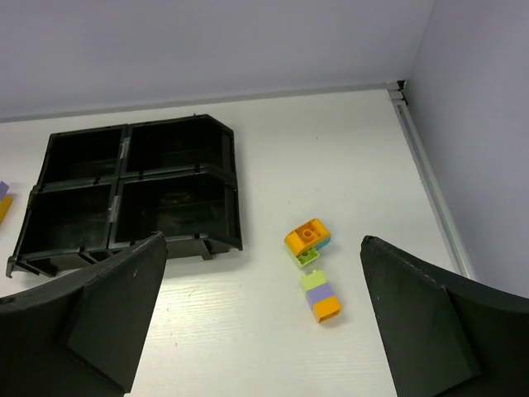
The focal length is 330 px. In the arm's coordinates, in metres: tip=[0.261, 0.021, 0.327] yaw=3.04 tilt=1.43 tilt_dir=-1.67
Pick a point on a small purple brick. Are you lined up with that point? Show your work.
Small purple brick: pixel (324, 291)
Going straight down, the gripper lands at: (282, 349)
Gap right in the image ≈ 0.059 m
Gap up in the image ≈ 0.066 m
Image right, in the arm's axes = (cos(yaw), sin(yaw)) = (cos(3.04), sin(3.04)) = (-0.995, 0.101)
Image up, in the arm's axes = (-sin(yaw), cos(yaw)) = (-0.101, -0.995)
Move = gap right × image right + gap up × image up = 0.059 × (-0.995, 0.101) + 0.066 × (-0.101, -0.995) = (-0.065, -0.060) m
Target = tip + move = (0.261, 0.021) + (-0.065, -0.060) = (0.196, -0.039) m
Length of the move = √((-0.065)² + (-0.060)²) = 0.088 m
Lined up (within 0.02 m)? 0.088 ≥ 0.02, so no
